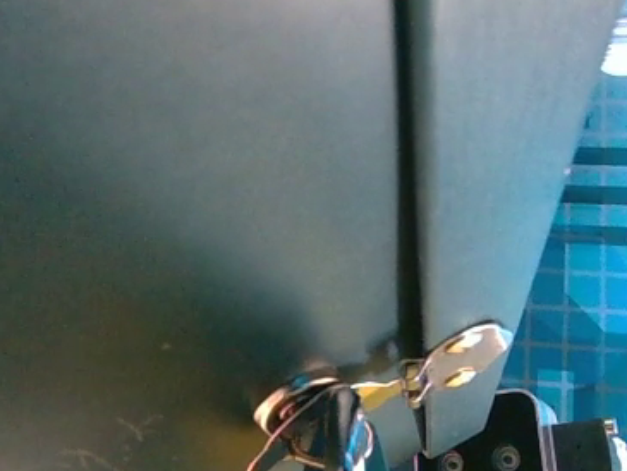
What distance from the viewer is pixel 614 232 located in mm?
660

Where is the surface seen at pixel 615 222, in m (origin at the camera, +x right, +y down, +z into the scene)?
(0.304, -0.013, 0.663)

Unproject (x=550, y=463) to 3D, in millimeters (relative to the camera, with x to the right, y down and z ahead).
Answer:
(72, 69, 194)

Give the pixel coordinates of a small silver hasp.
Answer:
(461, 367)

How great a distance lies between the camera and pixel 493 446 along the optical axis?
0.200 metres

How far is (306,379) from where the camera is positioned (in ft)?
0.249

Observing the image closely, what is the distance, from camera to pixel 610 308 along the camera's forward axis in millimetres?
635

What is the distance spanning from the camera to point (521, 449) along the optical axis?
0.642 feet

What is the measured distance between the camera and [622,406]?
60.3cm

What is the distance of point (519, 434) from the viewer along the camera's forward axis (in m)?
0.198

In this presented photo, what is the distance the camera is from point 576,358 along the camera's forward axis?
2.053ft
